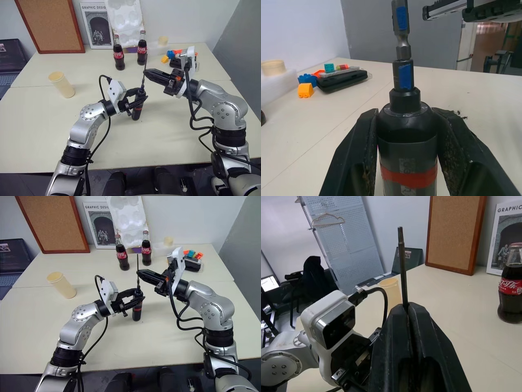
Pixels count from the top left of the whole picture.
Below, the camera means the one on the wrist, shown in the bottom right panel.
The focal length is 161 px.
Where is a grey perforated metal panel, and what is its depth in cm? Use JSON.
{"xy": [342, 241], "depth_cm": 138.2}
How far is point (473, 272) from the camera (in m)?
0.611
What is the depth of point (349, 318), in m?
0.163
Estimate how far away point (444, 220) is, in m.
0.675
